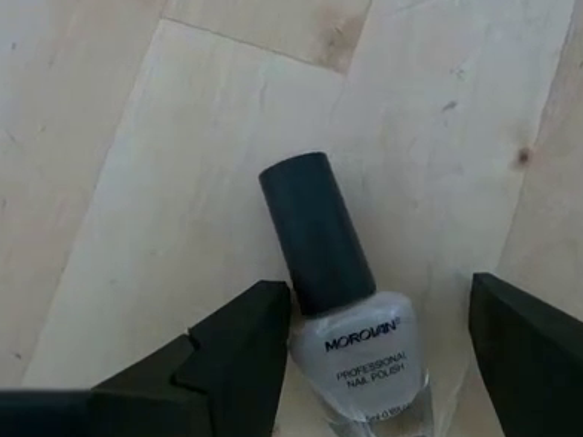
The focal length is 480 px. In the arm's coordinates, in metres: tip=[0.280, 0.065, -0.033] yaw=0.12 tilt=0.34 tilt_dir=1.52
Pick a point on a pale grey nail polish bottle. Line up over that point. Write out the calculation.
Pale grey nail polish bottle: pixel (359, 358)
Where the gripper would land: (377, 291)
Gap right in the image ≈ -0.007 m
Gap up in the image ≈ -0.007 m
Image right, in the arm's axes = (cos(yaw), sin(yaw)) = (cos(0.12), sin(0.12)) = (0.993, 0.120)
Image up, in the arm's axes = (-sin(yaw), cos(yaw)) = (-0.120, 0.993)
Move = gap right * image right + gap up * image up = -0.007 * (0.993, 0.120) + (-0.007) * (-0.120, 0.993) = (-0.006, -0.008) m
New position = tip + move = (0.280, 0.065) + (-0.006, -0.008) = (0.274, 0.057) m
Length of the move = sqrt((-0.006)^2 + (-0.008)^2) = 0.010 m
Already lined up (within 0.02 m)? 0.010 < 0.02, so yes
